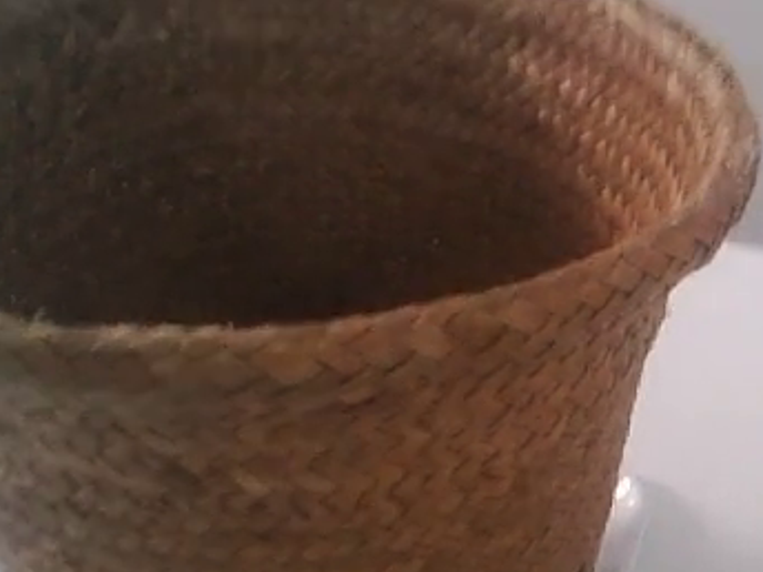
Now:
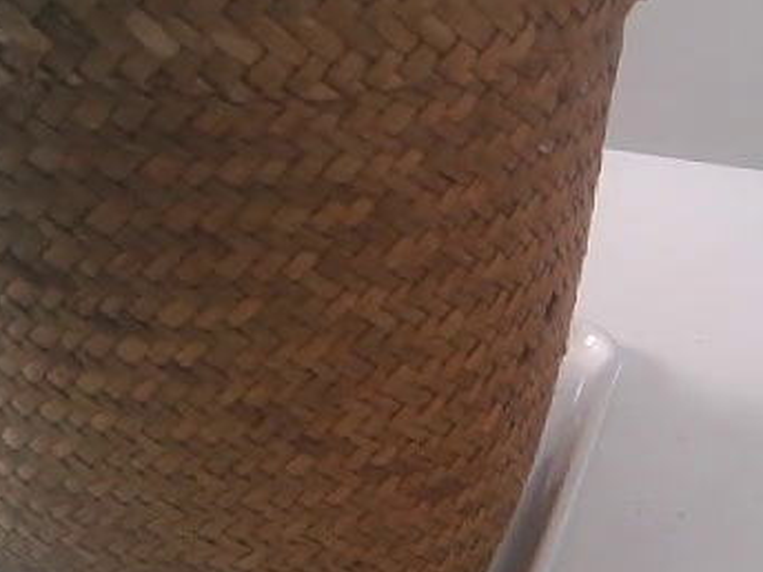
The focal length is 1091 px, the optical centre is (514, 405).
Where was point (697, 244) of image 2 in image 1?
[725, 357]
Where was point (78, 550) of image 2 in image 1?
out of view
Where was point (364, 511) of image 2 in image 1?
out of view
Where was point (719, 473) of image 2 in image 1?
out of view
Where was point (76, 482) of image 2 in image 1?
out of view
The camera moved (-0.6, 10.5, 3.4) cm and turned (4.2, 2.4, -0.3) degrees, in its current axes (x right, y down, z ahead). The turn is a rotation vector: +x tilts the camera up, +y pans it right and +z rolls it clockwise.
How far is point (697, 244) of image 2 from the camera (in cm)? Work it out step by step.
In image 1: (725, 357)
Lens distortion: small
Without the rotation = (725, 357) rotated by (-4.2, -2.4, 0.3) degrees = (678, 438)
Parallax in y = 438 - 244 = 194 px
Pixels from centre = 438 - 405 = 33 px
Depth = (focal length · move down - pixels from centre · move ahead) / parallax = (1091 · 10.5 - 33 · 3.4) / 194 = (11455.5 - 112.2) / 194 = 11343.3 / 194 = 58.5 cm
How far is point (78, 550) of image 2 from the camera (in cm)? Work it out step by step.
In image 1: out of view, so can't triangulate
Depth by eye ≈ 30.7 cm
